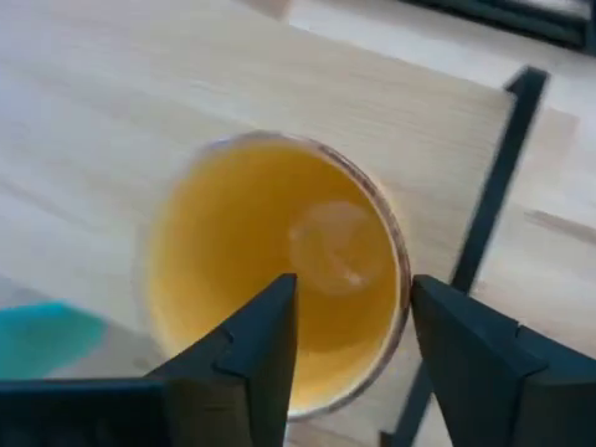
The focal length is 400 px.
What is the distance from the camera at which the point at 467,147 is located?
8.37 inches

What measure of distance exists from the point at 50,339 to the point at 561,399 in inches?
15.16

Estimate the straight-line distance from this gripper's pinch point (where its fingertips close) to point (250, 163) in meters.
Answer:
0.060

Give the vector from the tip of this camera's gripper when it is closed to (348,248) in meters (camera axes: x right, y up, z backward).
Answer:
(0.002, 0.008, -0.057)

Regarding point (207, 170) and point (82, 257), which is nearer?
point (207, 170)

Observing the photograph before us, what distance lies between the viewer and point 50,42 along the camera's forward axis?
0.258 meters

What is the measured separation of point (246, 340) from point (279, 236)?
9.4cm

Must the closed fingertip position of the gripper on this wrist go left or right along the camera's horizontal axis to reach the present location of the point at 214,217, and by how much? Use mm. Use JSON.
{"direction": "left", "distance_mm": 48}

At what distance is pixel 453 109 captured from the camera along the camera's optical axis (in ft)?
0.706

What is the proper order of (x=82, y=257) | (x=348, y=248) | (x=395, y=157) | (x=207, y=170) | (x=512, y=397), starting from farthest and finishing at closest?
(x=82, y=257) → (x=395, y=157) → (x=348, y=248) → (x=207, y=170) → (x=512, y=397)

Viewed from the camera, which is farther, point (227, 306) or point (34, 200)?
point (34, 200)

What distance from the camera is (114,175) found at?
0.820 feet

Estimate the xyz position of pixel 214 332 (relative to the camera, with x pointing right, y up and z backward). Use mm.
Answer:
(-15, -20, -75)

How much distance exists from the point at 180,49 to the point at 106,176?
0.088 metres

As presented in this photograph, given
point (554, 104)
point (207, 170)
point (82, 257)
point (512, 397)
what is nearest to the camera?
point (512, 397)

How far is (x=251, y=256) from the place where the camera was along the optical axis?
0.156m

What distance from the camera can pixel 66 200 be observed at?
0.255 m

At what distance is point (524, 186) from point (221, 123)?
0.268 m

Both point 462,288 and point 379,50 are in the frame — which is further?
point 379,50

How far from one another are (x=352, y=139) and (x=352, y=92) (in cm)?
2.7

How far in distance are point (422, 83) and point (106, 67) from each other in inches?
7.42

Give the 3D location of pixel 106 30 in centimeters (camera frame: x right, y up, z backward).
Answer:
(-11.6, 11.7, -25.2)

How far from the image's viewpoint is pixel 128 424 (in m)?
0.037

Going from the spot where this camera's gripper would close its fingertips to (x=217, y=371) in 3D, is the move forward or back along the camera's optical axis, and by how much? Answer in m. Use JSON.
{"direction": "back", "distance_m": 0.047}

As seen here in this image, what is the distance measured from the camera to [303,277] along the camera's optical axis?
16.7cm

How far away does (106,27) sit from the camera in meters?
0.252

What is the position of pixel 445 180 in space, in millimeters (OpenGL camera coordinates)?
(81, 23, -215)
